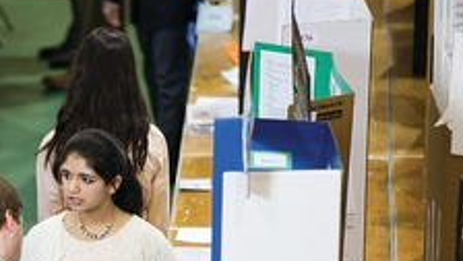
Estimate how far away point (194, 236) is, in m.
14.609
